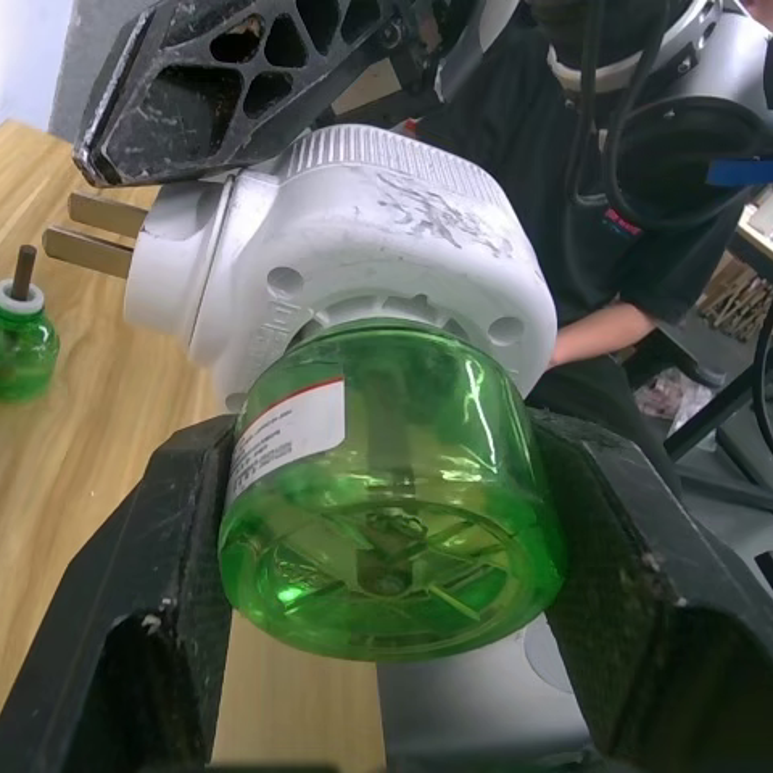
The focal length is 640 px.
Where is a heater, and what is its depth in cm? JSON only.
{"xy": [366, 242], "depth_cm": 9.0}
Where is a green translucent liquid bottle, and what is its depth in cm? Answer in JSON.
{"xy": [382, 485], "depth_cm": 6.6}
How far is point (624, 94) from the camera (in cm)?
23.5
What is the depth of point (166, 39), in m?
0.092
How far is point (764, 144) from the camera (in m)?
0.233
